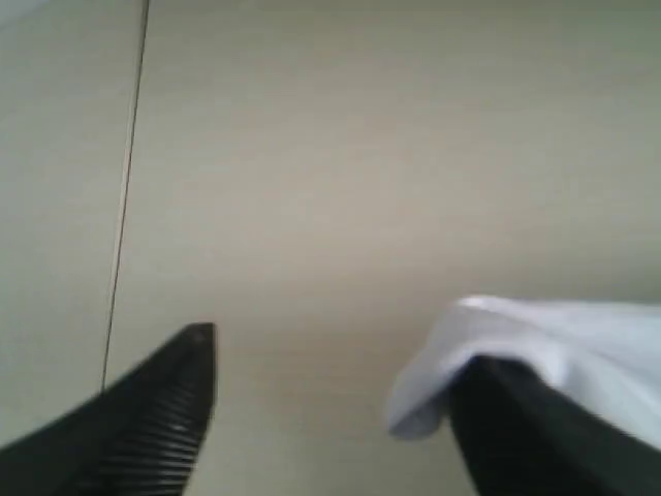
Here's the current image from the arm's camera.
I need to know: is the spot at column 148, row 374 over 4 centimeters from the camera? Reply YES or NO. YES
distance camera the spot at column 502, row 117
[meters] 0.265 meters
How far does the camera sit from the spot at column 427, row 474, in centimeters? 24.3 centimeters
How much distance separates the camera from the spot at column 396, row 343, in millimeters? 264 millimeters
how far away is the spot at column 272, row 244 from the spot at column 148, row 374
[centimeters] 22.9 centimeters
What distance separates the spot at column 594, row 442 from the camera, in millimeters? 72 millimeters
